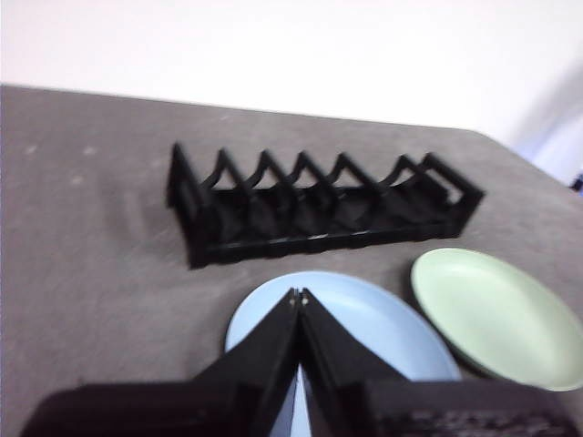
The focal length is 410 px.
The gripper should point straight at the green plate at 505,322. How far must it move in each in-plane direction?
233 millimetres to the right, 202 millimetres down
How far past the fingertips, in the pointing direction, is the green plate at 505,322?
283 millimetres
